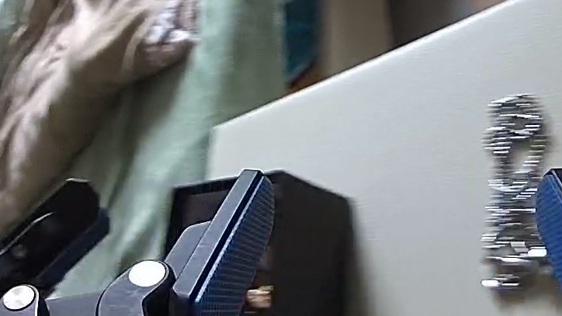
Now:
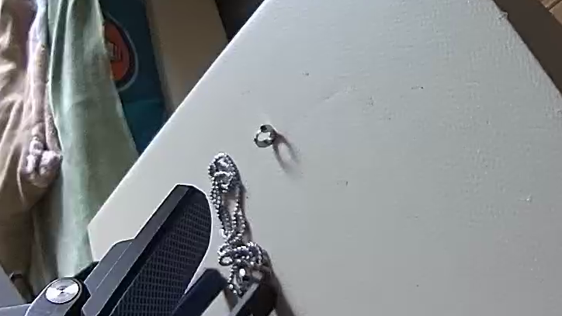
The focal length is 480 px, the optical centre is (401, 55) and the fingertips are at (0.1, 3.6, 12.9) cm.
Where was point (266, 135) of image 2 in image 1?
out of view
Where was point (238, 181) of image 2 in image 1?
[543, 131]
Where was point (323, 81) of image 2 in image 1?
out of view
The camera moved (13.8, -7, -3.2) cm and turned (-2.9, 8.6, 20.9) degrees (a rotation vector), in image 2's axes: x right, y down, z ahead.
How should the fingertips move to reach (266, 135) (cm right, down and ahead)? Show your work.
Same point in image 1: out of view, so can't triangulate
Depth by eye ≈ 25.5 cm
Right of the camera ≈ -7.5 cm
Down from the camera ≈ 4.4 cm
From the fingertips = (right, down, depth) − fingertips = (-7.5, 4.4, 25.5) − (0.1, 3.6, 12.9) = (-7.6, 0.8, 12.6) cm
Would closing now pinch that exact spot? no
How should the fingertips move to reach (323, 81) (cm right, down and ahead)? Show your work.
Same point in image 1: out of view, so can't triangulate
Depth by eye ≈ 23.8 cm
Right of the camera = (x − centre x) × depth / focal length = (323 − 401) × 23.8 / 480 = -3.9 cm
Down from the camera = (y − centre y) × depth / focal length = (81 − 55) × 23.8 / 480 = 1.3 cm
From the fingertips = (right, down, depth) − fingertips = (-3.9, 1.3, 23.8) − (0.1, 3.6, 12.9) = (-4.0, -2.3, 10.9) cm
Would closing now pinch that exact spot? no
